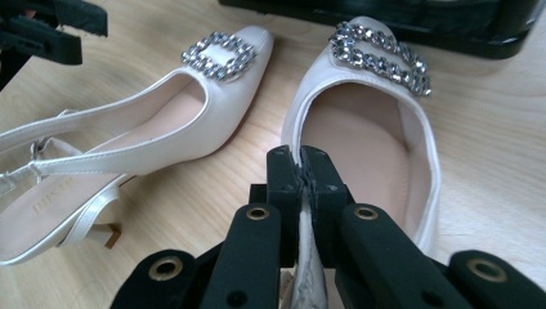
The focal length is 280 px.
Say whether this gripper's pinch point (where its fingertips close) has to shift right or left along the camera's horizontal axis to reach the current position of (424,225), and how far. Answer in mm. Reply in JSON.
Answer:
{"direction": "right", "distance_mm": 62}

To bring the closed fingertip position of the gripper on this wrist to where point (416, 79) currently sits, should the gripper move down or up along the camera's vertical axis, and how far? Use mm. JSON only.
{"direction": "up", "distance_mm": 47}

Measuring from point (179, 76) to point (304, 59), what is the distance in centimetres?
10.0

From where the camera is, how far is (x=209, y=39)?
0.219m

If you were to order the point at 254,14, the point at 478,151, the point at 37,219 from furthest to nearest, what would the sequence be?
the point at 254,14, the point at 37,219, the point at 478,151

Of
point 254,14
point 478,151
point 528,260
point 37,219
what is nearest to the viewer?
point 528,260

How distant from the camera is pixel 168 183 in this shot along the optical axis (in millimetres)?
227

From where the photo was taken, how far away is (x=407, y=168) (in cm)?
16.0

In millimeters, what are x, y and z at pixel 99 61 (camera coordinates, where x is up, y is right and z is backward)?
(116, -215, -347)

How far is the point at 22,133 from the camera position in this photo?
0.187 meters

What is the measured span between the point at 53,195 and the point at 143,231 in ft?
0.214

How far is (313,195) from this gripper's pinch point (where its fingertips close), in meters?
0.031

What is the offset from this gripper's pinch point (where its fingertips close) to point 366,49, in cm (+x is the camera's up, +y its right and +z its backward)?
(5.9, 3.8, -2.8)

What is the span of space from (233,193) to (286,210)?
127mm

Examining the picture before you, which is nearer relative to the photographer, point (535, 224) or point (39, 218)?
point (535, 224)

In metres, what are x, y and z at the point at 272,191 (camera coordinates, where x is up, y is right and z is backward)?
(-0.010, 0.000, -0.078)

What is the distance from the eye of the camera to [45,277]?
238 mm

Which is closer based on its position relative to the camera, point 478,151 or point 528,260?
point 528,260

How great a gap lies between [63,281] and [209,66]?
8.35 inches

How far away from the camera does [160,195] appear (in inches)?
8.88

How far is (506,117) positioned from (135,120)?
0.253 metres

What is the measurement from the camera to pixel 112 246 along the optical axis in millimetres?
223

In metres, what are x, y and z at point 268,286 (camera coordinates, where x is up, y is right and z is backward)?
(-0.024, -0.001, -0.050)

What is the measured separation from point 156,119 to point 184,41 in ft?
0.355

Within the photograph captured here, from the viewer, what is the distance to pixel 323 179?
8.4 cm

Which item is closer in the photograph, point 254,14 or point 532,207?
point 532,207

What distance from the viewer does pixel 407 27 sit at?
7.43 inches
